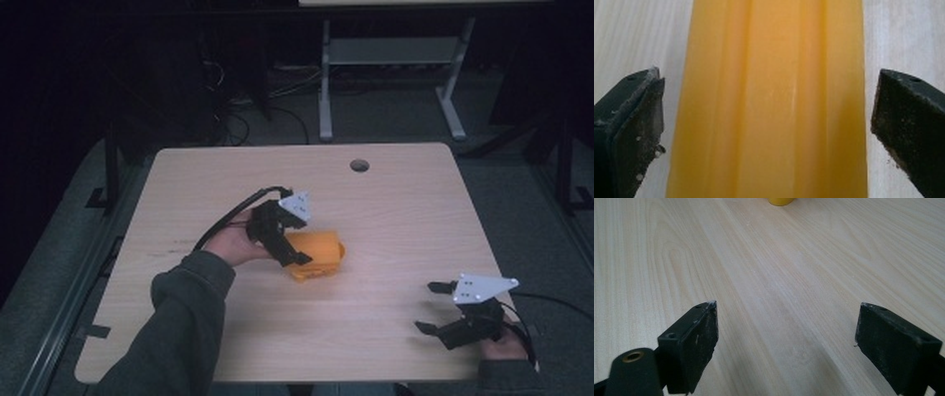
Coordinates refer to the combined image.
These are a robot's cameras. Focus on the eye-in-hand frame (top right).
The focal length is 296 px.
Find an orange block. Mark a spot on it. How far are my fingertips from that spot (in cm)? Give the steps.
Where the fingertips would meet: at (767, 87), depth ~ 11.4 cm
Orange block: at (774, 95), depth ~ 11.0 cm
Forward = object depth - fingertip depth = 11.0 - 11.4 = -0.4 cm
Right of the fingertips ~ 0.2 cm
Down from the fingertips ~ 0.2 cm
Distance = sqrt(forward**2 + right**2 + down**2) = sqrt((-0.4)**2 + 0.2**2 + 0.2**2) = 0.5 cm
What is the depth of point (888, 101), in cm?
9.1
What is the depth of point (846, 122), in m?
0.107
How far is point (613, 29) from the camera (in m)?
0.222
